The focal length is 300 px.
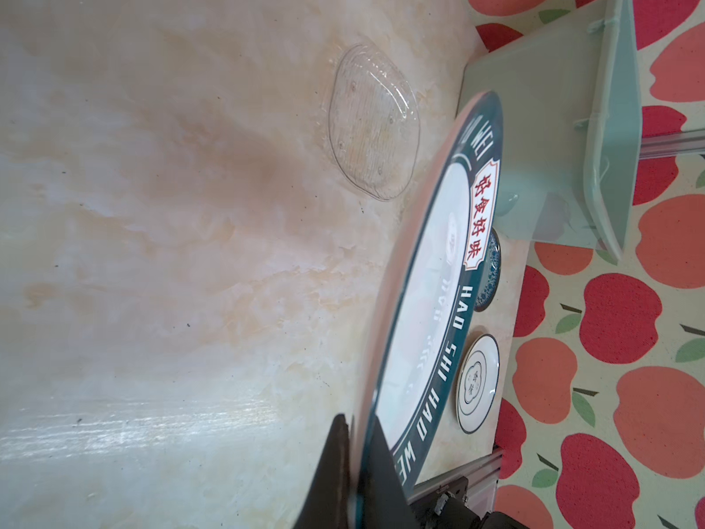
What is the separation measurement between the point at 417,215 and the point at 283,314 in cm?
23.4

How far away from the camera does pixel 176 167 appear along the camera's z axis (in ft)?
0.717

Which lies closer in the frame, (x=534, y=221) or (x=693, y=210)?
(x=534, y=221)

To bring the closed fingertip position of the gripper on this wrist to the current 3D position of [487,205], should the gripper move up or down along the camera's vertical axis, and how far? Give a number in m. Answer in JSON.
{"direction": "up", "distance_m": 0.085}

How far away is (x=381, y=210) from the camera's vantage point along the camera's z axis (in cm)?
37.2

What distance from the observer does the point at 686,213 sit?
2.013ft

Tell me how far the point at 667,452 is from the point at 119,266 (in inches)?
35.81

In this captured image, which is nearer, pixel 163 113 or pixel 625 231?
pixel 163 113

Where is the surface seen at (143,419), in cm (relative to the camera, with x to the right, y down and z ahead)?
(-15.4, 10.7, 22.1)

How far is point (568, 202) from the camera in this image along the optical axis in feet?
1.222

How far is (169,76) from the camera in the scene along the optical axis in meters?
0.210

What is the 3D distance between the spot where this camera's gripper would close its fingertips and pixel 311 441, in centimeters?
27.4

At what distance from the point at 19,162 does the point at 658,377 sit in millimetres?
951

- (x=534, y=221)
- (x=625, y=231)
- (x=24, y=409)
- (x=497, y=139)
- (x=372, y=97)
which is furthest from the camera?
(x=625, y=231)

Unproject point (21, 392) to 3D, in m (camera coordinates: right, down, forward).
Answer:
(-0.196, 0.071, 0.178)

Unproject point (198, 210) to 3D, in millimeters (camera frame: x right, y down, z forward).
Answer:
(-120, -40, 231)

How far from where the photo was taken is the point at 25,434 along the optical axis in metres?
0.181

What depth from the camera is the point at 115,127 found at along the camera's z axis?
0.634 ft

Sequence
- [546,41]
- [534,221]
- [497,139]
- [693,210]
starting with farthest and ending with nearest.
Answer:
[693,210] → [534,221] → [546,41] → [497,139]

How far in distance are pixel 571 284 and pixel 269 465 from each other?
774 mm

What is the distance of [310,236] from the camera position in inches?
11.99

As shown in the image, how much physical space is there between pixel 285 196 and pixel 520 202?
0.348m

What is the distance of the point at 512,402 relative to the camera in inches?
30.30

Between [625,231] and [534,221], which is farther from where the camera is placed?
[625,231]

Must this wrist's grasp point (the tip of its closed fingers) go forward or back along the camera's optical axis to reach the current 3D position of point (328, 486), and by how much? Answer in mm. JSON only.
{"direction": "back", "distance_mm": 30}

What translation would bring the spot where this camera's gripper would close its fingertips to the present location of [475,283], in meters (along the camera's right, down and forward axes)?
(0.087, -0.037, 0.115)

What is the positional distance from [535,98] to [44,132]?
1.556ft
